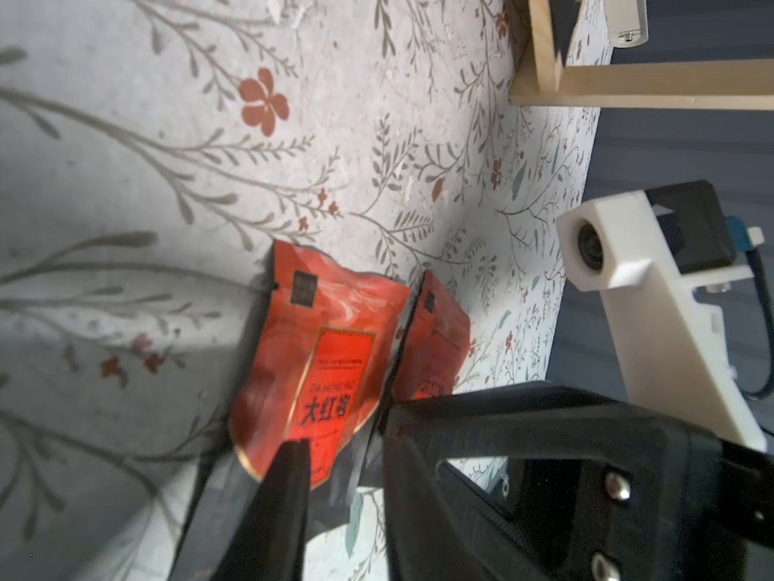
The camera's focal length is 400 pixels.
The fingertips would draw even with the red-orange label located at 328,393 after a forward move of 0.03 metres.
